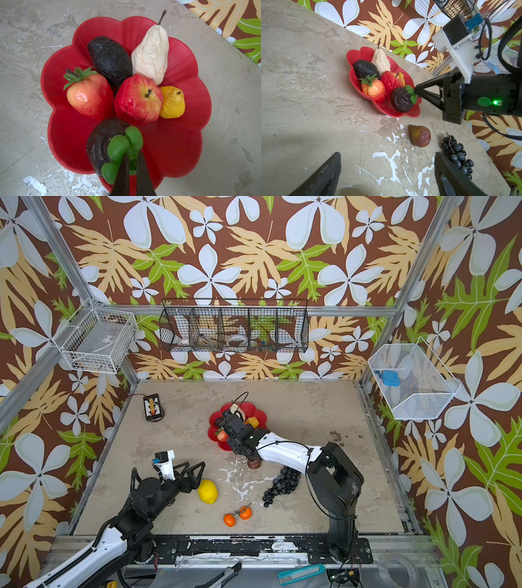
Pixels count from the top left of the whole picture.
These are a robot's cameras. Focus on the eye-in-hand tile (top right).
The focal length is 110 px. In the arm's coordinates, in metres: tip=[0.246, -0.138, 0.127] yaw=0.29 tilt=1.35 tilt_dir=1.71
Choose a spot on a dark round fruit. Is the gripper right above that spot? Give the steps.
Dark round fruit: at (401, 100)
Going straight down, the gripper lands at: (341, 188)
Gap right in the picture: about 0.069 m
Gap up in the picture: about 0.146 m
Picture right, in the arm's axes = (cos(yaw), sin(yaw)) = (cos(0.29), sin(0.29)) = (0.958, 0.286)
Picture up, in the arm's axes = (-sin(yaw), cos(yaw)) = (-0.286, 0.958)
Move = gap right * picture right + gap up * picture up = 0.069 * (0.958, 0.286) + 0.146 * (-0.286, 0.958) = (0.024, 0.160) m
New position = tip + move = (0.246, -0.138) + (0.024, 0.160) = (0.270, 0.022) m
Distance to move = sqrt(0.024^2 + 0.160^2) = 0.162 m
Lined up (within 0.02 m)? 0.162 >= 0.02, so no
